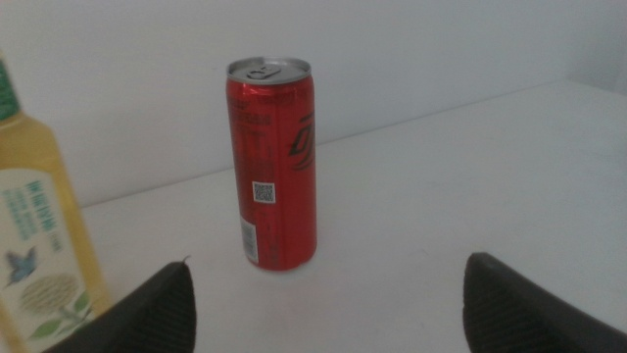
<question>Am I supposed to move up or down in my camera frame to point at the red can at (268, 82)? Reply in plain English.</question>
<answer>To point right at the red can at (268, 82), the image-frame shift for the gripper is up.</answer>
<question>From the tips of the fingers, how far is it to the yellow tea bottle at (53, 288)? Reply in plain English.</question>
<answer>Straight-line range from the fingertips to the yellow tea bottle at (53, 288): 20.4 cm.</answer>
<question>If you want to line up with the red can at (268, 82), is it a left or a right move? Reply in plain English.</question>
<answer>Aligning the TCP with the red can at (268, 82) requires a shift to the left.</answer>
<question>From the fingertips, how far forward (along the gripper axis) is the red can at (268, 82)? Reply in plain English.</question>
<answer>The forward distance from the fingertips along the tool axis to the red can at (268, 82) is 15.3 cm.</answer>
